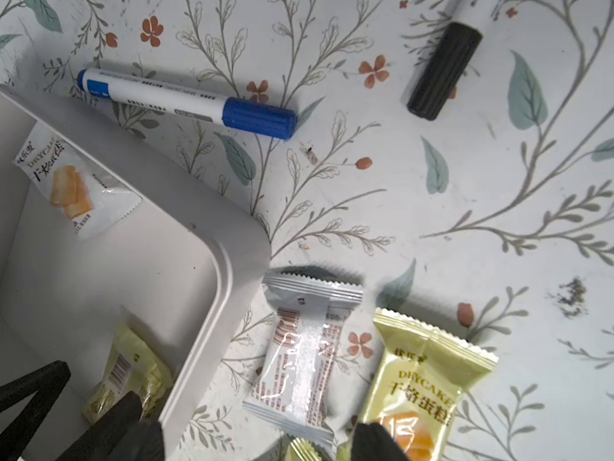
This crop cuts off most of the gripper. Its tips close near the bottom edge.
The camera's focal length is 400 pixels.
> How far ahead along the tool axis is the storage box seen at (33, 289) from the TCP (millimeters)? Just the number.
184
> Say how far the tool tip is from the black cap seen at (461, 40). In millimeters, please. Just the number.
165
> Relative to where the hand is now, is the storage box seen at (33, 289) left or right?
left
